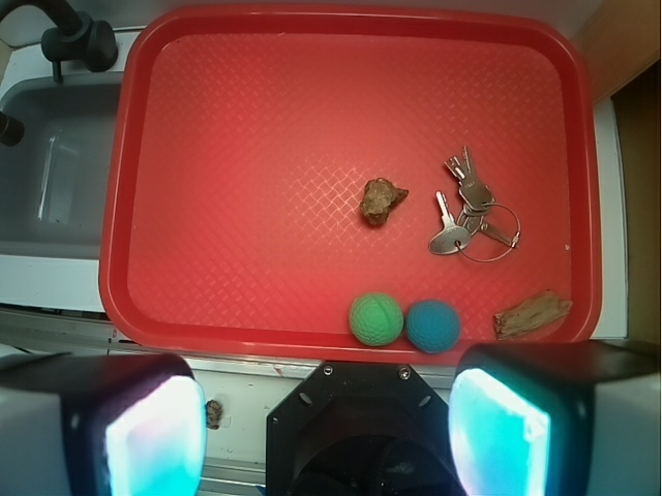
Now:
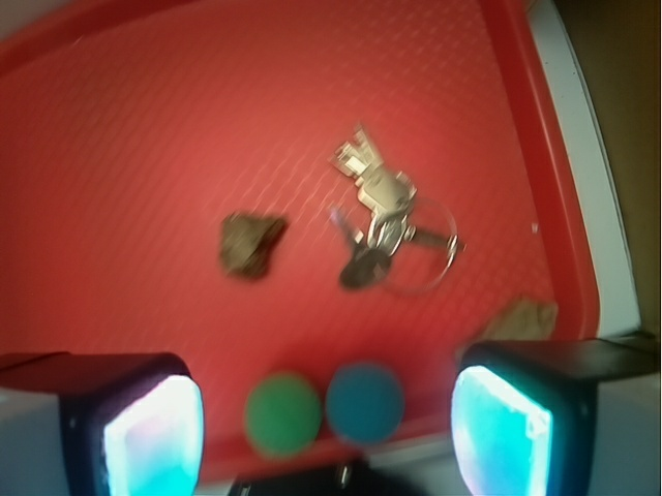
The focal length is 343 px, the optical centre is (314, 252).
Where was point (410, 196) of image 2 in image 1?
[489, 203]
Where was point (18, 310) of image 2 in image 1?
[191, 203]
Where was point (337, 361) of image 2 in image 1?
[415, 298]
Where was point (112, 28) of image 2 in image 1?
[313, 34]
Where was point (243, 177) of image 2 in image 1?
[381, 159]
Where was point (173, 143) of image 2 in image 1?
[339, 123]
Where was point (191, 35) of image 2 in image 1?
[368, 57]
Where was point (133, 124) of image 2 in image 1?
[315, 103]
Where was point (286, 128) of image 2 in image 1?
[417, 136]
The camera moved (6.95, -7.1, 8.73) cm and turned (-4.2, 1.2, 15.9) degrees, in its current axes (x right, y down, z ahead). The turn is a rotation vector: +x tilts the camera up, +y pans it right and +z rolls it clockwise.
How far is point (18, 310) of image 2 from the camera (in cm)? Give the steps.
Match in image 1: (191, 203)
Lens distortion: too large to triangulate
Depth by eye ≈ 21.0 cm
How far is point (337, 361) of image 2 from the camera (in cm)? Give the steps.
Match in image 1: (415, 298)
Lens distortion: small
Corrected for the turn = (415, 298) rotated by (4.2, -1.2, -15.9) degrees = (412, 245)
Shift in y = 245 - 361 = -116 px
Pixels from centre = 245 - 252 = -7 px
Depth = (focal length × move down - pixels from centre × move ahead) / shift = (343 × (-7.1) - (-7) × 8.73) / (-116) = (-2435.3 - (-61.11)) / (-116) = -2374.19 / (-116) = 20.5 cm
